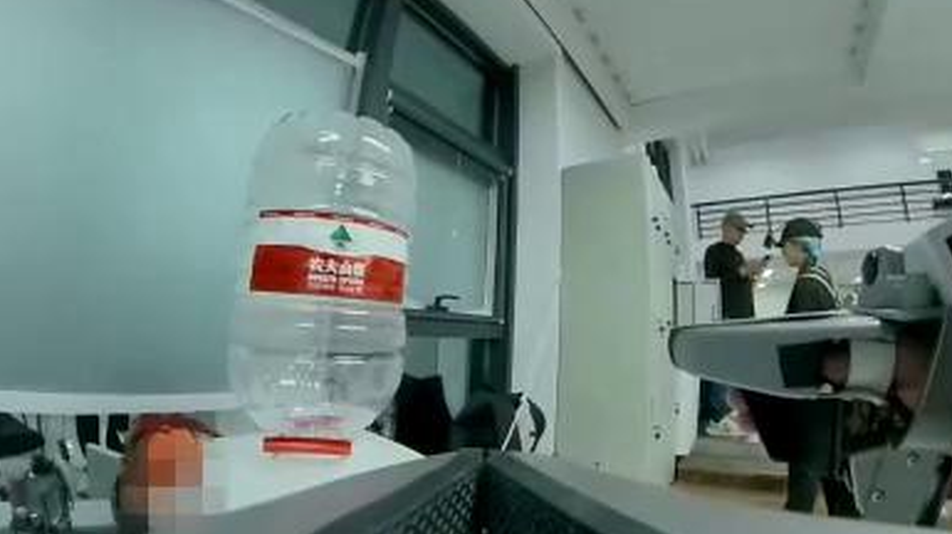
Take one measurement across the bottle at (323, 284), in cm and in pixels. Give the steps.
Actual size ≈ 19.5 cm
Edge pixels: (243, 279), (403, 290)
Size in pixels = √((403 − 243)² + (290 − 279)²) = 160 px
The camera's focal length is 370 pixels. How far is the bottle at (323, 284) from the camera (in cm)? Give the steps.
Distance from the camera = focal length × actual size ÷ size in pixels = 370 × 19.5 ÷ 160 = 45.1 cm
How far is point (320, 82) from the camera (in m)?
1.13
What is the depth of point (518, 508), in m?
0.09
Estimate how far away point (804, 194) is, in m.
4.80
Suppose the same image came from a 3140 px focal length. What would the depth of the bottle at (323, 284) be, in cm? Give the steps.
Distance from the camera = focal length × actual size ÷ size in pixels = 3140 × 19.5 ÷ 160 = 382.7 cm
